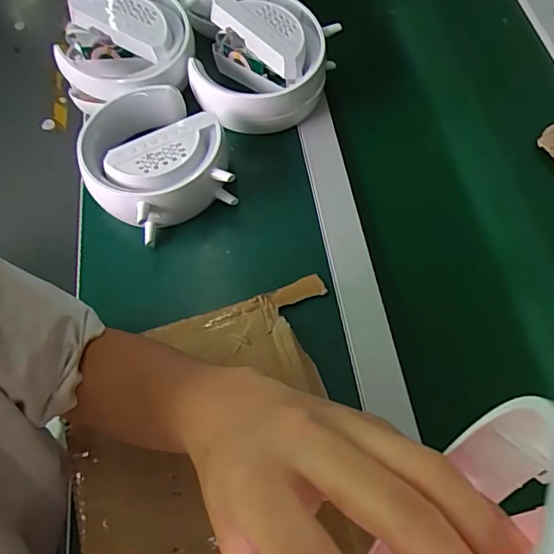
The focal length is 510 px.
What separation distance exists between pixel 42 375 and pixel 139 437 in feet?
0.246

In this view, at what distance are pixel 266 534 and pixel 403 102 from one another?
2.121ft

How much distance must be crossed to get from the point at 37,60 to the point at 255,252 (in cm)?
147.7

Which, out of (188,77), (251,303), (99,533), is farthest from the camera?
(188,77)

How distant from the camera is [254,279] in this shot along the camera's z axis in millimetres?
517

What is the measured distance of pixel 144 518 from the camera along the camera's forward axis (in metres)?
0.395

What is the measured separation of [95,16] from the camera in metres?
0.575

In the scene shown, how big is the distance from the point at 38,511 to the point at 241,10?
52.7 centimetres

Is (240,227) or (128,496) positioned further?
(240,227)

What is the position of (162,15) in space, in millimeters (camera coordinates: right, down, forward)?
(-130, -297, 580)

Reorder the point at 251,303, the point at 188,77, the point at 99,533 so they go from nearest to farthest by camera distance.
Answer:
the point at 99,533 < the point at 251,303 < the point at 188,77

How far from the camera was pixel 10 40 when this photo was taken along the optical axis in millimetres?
1608

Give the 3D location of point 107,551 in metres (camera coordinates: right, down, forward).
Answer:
(-0.127, 0.206, 0.384)

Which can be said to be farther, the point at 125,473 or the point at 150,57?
the point at 150,57

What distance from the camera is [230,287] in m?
0.528

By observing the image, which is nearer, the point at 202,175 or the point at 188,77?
the point at 202,175

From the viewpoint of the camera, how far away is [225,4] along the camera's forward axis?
56.5 centimetres

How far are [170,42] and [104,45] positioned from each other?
0.078 metres

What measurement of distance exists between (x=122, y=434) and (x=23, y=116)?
1.462 metres

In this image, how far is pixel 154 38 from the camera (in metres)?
0.559

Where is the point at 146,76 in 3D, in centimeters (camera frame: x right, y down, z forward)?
(-14.3, -22.1, 56.1)

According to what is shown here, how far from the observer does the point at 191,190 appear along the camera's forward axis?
50.2 centimetres

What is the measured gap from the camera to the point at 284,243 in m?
0.500
